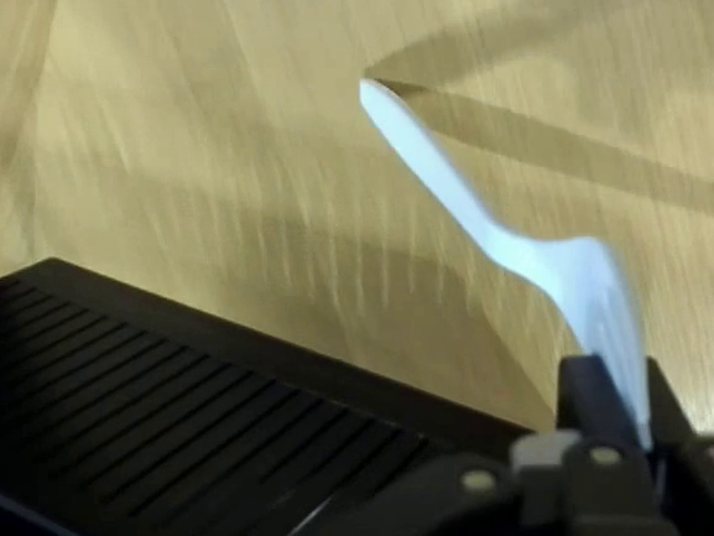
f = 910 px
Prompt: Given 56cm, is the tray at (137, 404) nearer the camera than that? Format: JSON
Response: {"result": true}

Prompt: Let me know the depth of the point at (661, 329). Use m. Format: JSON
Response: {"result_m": 0.234}

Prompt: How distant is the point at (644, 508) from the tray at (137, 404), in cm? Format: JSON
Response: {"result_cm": 21.6}

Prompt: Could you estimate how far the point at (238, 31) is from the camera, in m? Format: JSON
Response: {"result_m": 0.281}

